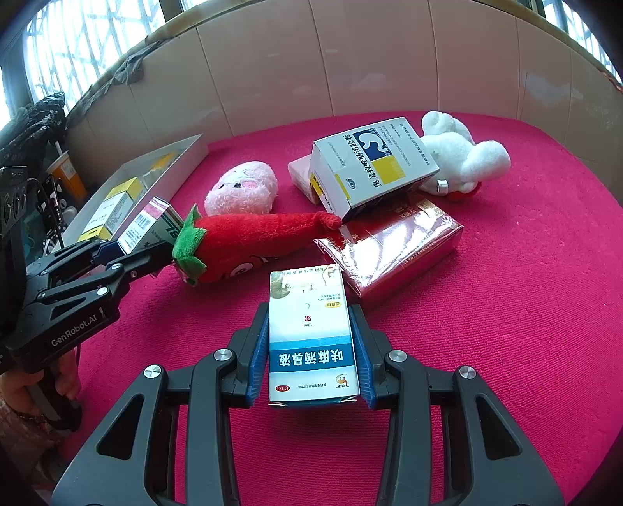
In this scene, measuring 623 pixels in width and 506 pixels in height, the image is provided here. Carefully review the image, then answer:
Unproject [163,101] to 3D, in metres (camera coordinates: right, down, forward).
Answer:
(-0.292, -0.309, 0.342)

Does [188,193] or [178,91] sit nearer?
[188,193]

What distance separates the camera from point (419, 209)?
145mm

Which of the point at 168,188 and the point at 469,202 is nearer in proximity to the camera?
the point at 469,202

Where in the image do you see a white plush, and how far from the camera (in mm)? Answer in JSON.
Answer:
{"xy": [460, 155], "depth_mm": 151}

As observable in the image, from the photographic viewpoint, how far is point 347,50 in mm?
276

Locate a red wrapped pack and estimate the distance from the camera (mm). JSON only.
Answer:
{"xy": [393, 245], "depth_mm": 132}

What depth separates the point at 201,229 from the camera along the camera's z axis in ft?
0.455

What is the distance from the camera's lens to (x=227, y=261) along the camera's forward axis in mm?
148

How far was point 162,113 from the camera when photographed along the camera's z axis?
0.362 meters

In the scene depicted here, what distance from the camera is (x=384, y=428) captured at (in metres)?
0.088

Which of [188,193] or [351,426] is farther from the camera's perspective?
[188,193]

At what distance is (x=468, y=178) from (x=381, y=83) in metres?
0.279

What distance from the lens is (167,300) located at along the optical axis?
17.0 cm

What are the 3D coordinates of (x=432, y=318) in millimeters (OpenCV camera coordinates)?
(69, 35, 119)

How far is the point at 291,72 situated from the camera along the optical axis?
31.3 centimetres

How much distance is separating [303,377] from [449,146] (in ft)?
0.626

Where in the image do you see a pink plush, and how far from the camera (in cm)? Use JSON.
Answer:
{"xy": [241, 187], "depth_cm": 17.9}

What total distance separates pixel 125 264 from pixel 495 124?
20.71 inches

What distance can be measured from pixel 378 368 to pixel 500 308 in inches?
3.90
